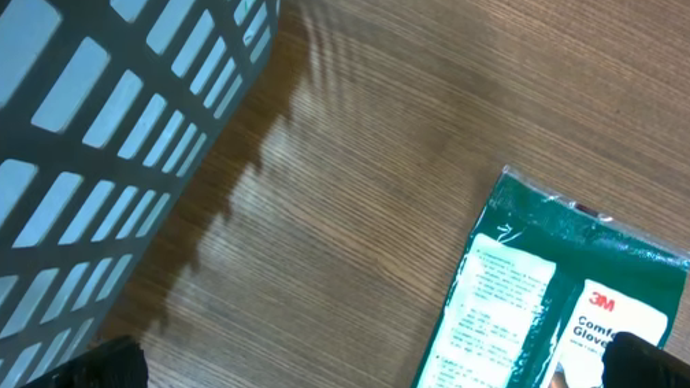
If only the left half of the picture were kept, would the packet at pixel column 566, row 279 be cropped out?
Yes
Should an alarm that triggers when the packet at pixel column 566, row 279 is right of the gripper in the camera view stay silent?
No
